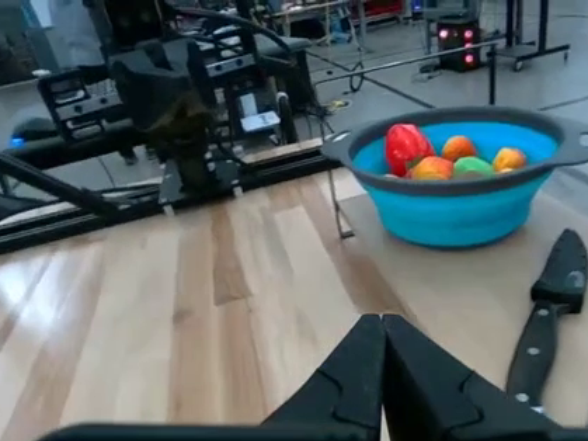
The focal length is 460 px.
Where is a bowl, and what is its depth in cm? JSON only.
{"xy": [465, 212], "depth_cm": 35.5}
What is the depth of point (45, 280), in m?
0.578
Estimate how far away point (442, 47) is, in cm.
465.9
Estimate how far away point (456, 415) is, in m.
0.061
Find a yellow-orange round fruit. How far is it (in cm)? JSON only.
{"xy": [432, 169], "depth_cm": 39.0}
